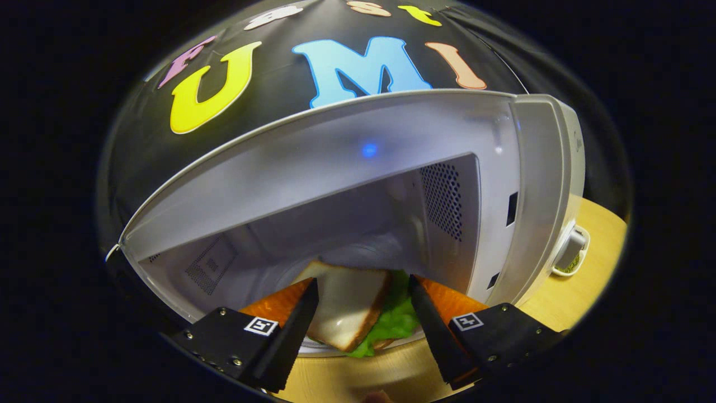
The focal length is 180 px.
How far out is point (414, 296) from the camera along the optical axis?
0.121m

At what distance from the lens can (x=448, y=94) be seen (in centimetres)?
5.1

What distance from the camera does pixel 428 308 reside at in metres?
0.088

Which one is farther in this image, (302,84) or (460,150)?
(302,84)

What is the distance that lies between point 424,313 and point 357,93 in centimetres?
46.5

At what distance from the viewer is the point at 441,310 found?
0.082 metres

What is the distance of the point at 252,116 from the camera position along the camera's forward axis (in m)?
0.306

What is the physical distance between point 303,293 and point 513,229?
157 mm

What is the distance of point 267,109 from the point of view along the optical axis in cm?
31.2

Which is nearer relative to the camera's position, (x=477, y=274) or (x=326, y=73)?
(x=477, y=274)

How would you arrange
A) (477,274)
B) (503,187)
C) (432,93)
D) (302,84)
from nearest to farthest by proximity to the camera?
(432,93), (503,187), (477,274), (302,84)

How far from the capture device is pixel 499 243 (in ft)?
0.296

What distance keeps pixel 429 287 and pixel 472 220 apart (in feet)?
0.220

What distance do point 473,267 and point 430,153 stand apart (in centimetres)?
9.2

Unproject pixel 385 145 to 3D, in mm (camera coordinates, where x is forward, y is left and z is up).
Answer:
(57, -9, 23)

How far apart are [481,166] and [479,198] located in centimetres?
1.9

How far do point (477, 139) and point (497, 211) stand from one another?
0.158 feet

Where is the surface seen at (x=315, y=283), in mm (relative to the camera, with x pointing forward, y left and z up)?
(137, 39, -76)

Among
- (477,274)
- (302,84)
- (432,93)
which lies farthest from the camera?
(302,84)

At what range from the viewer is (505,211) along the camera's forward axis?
0.264 feet

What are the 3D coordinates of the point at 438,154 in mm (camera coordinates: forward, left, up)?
(61, -30, 22)

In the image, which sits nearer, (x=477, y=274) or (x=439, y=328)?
(x=439, y=328)

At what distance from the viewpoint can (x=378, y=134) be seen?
5.5 cm
